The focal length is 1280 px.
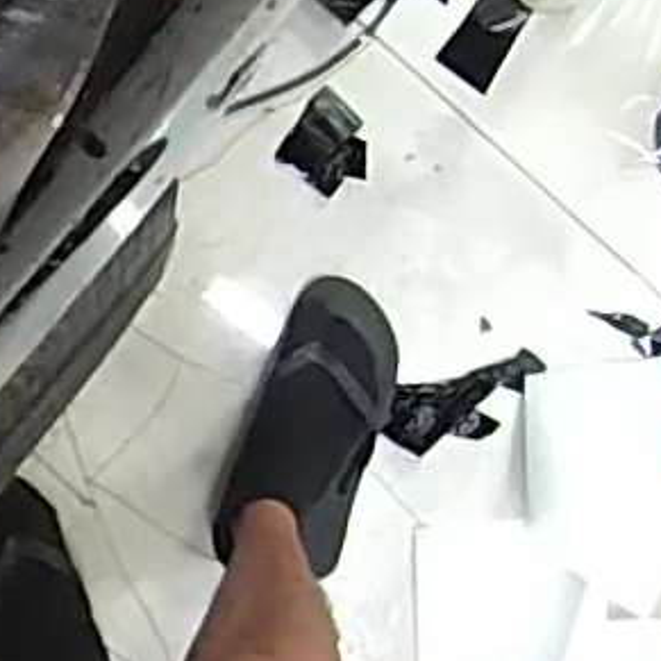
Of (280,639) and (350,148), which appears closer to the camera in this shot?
(280,639)

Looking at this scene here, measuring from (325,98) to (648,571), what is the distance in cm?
56.2

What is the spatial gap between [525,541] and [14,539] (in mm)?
481

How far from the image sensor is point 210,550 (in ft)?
4.070

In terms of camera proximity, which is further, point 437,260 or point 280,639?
point 437,260

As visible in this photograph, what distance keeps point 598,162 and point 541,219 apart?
3.28 inches

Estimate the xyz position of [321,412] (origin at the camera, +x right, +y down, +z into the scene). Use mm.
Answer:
(-8, 77, 1239)

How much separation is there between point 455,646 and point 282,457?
0.824ft

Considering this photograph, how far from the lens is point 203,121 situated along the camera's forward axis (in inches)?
46.93

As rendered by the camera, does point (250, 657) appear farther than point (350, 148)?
No

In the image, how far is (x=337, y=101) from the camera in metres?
1.207

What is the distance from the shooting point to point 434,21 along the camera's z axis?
1.207m

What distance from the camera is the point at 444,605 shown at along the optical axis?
1271 mm

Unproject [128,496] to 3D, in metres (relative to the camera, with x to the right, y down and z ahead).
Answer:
(-0.190, 0.155, 1.245)

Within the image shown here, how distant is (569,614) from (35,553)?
1.682 feet

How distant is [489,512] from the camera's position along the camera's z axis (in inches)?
49.89

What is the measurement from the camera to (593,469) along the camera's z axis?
125.3cm

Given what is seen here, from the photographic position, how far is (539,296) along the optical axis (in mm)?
1257

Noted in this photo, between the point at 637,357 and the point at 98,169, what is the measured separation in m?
1.007

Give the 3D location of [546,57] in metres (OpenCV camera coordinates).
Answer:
(0.212, -0.268, 1.234)

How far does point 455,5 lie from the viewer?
1209 mm
